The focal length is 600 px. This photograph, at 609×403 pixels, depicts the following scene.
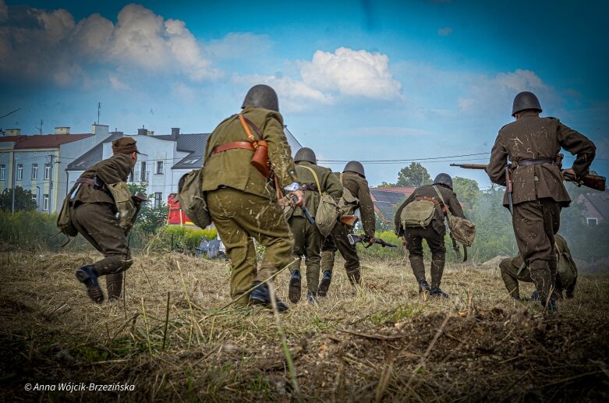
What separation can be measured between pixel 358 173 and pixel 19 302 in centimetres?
495

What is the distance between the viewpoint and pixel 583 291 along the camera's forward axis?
9398mm

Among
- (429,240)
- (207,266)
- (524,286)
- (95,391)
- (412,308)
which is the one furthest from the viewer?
(207,266)

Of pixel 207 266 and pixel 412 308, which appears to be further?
pixel 207 266

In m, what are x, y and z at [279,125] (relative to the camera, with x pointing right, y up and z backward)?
(-0.22, 0.67, -5.30)

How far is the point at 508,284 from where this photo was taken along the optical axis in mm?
7059

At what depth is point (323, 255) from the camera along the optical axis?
859cm

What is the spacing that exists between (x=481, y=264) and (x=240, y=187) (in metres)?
14.6

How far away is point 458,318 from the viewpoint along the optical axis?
361cm

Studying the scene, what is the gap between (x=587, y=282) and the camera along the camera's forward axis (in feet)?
37.2

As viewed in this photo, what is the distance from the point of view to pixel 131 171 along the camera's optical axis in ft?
24.8

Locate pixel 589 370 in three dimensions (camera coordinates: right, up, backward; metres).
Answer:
(1.30, -0.77, -2.76)

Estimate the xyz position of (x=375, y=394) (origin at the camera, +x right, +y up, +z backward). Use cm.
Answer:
(32, -86, -271)

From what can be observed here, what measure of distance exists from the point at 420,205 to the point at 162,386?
20.3 ft

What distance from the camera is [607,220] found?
76.1 ft

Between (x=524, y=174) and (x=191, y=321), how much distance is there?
3.78 m

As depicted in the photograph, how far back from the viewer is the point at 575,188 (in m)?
25.3

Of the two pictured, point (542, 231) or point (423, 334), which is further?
point (542, 231)

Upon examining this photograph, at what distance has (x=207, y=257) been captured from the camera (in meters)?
16.7

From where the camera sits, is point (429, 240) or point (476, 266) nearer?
point (429, 240)

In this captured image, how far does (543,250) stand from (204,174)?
11.1 ft

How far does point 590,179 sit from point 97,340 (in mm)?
5315

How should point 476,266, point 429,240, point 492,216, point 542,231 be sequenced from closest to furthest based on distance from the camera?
point 542,231
point 429,240
point 476,266
point 492,216
